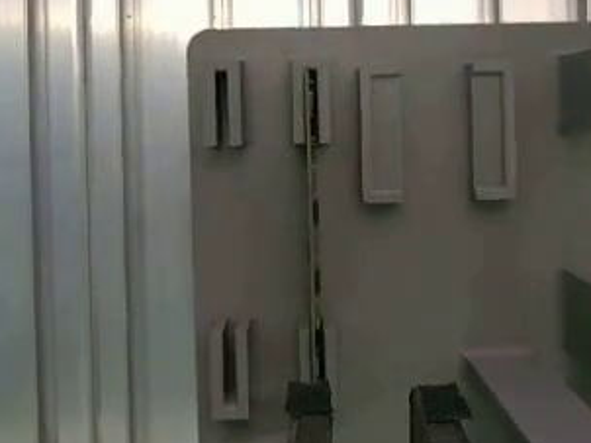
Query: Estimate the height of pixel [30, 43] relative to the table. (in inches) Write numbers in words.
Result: zero inches
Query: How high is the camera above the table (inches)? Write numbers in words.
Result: thirteen inches
